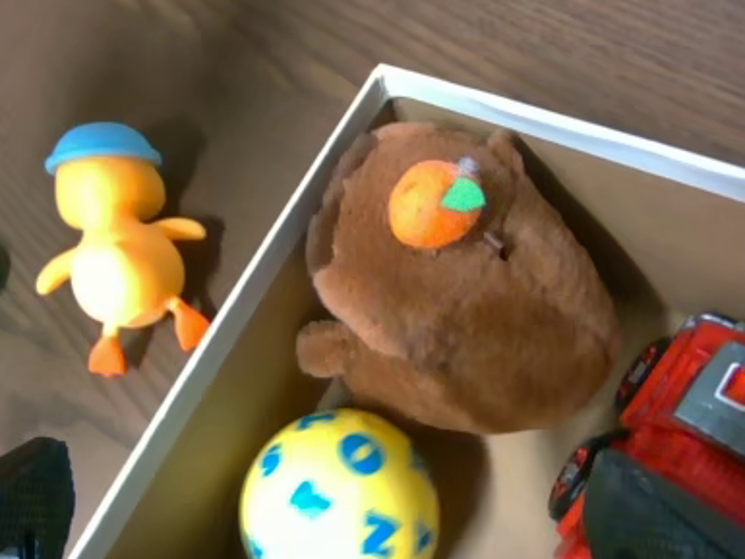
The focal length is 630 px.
What's the remaining forward stroke to the blue cap at 99,140?
0.219 m along the approach axis.
Determine if the end effector, advanced 0.05 m along its pointing direction, would still be short of the container at 709,236. Answer yes or no.
yes
How far ahead along the tool axis is the red toy truck at 744,414 from the TCP?
The red toy truck at 744,414: 0.061 m.
Operator question: is the blue cap at 99,140 to the gripper's left in this view? Answer yes or no.
yes
What's the horizontal offset of the container at 709,236 from the tool tip in this view?
Estimate: 0.110 m to the right.
Relative to the gripper, is the red toy truck at 744,414 on the left? Answer yes or no.
no
